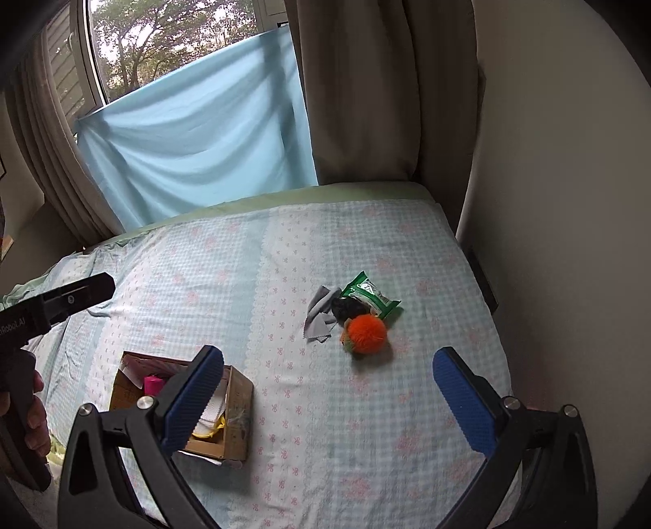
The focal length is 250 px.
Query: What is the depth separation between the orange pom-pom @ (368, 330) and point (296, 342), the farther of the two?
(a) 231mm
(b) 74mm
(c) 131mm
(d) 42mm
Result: (b)
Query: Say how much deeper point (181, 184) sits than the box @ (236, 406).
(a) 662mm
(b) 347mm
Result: (a)
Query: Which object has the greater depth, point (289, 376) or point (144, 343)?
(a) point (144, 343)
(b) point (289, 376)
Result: (a)
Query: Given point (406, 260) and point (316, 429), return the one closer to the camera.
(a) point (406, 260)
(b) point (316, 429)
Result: (b)
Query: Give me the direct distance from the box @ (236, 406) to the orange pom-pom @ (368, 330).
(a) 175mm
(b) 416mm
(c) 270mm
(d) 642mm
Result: (c)
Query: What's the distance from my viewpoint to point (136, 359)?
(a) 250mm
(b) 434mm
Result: (b)
